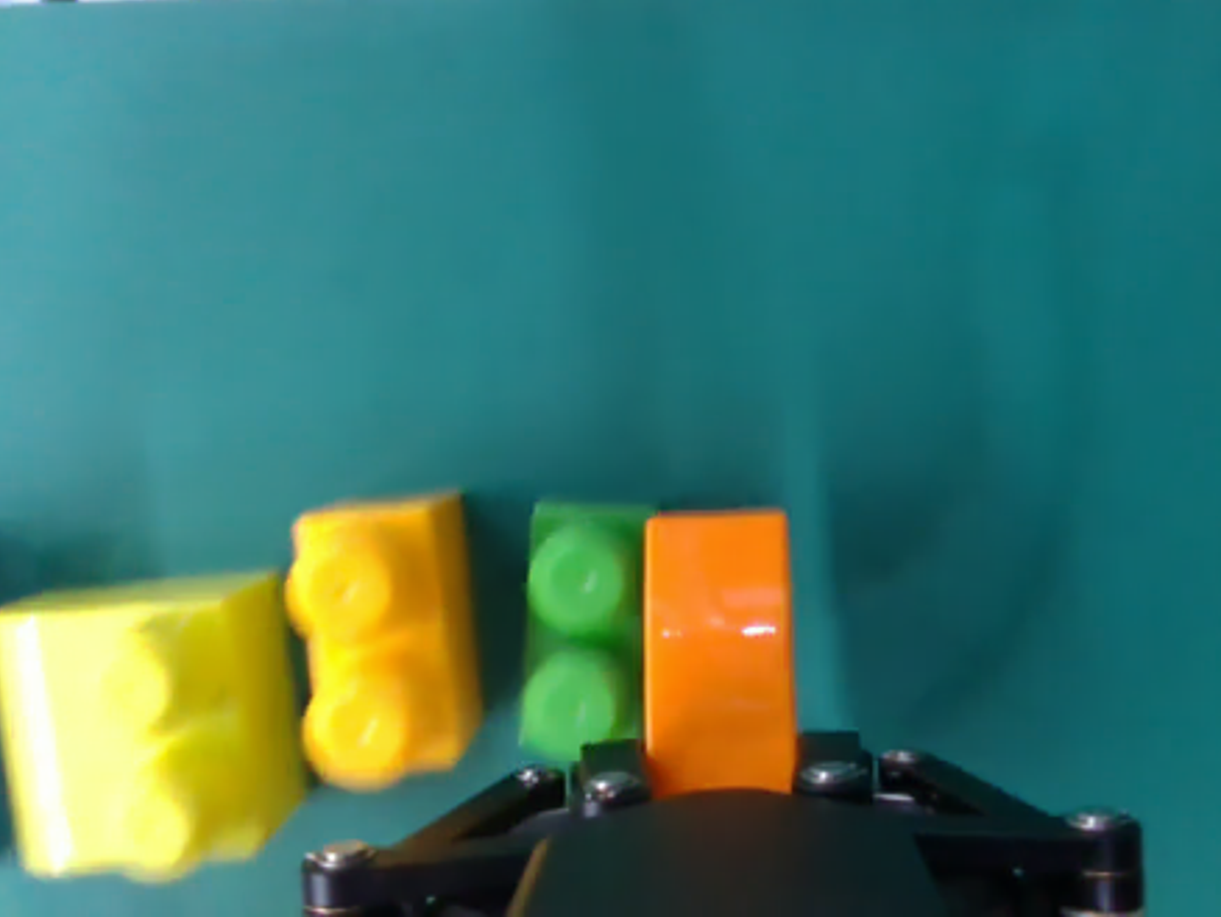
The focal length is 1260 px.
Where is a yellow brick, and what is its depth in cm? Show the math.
Location: (380, 569)
Edge pixels: (369, 502), (399, 779)
Apparent size = sqrt((399 - 369)^2 + (779 - 502)^2) = 279 px
Actual size ≈ 6.3 cm
Distance = focal length * actual size / apparent size = 1260 * 6.3 / 279 = 28.5 cm
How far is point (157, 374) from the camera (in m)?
0.329
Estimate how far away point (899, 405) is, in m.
0.334
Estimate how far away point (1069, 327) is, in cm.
33.3
